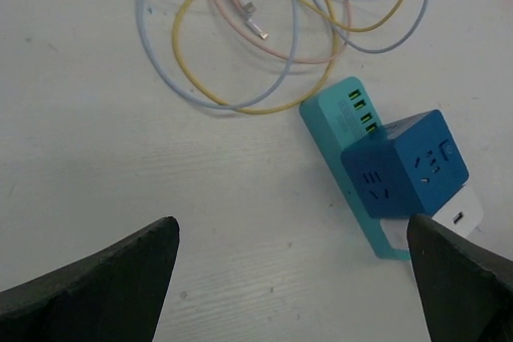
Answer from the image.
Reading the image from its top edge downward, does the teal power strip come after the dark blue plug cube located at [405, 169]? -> no
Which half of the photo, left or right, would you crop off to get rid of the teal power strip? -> right
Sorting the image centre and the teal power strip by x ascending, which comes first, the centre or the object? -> the centre
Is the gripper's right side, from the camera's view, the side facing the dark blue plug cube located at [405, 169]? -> yes
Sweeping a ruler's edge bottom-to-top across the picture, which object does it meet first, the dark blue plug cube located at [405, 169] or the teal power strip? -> the dark blue plug cube
